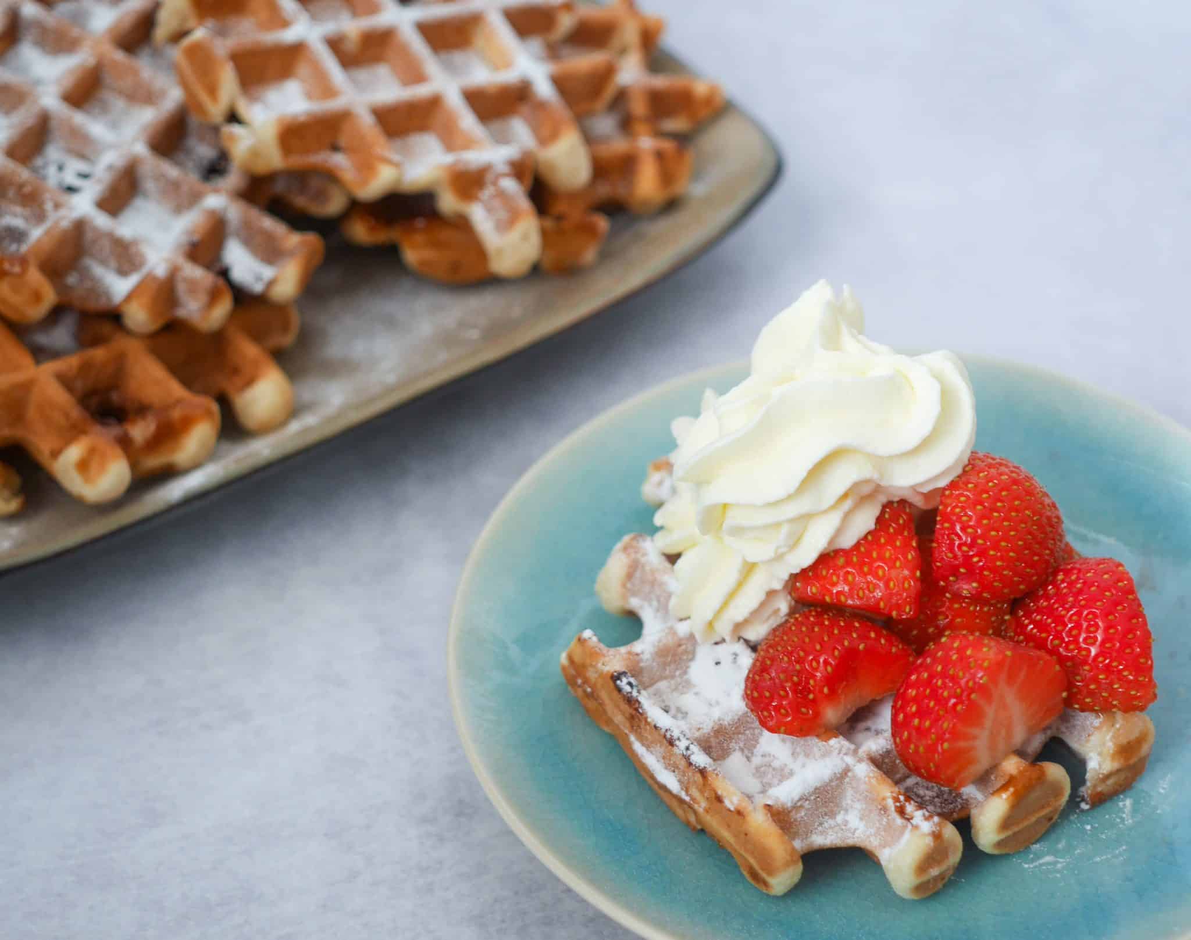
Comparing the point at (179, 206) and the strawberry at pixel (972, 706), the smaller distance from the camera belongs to the strawberry at pixel (972, 706).
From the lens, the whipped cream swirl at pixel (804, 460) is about 370 millimetres away.
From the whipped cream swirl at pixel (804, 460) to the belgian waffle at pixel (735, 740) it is 57 millimetres.
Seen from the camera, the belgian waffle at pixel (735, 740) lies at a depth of 375 millimetres.
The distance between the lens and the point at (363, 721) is 431 millimetres.
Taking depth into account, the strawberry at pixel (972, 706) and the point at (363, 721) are 150 millimetres apart.
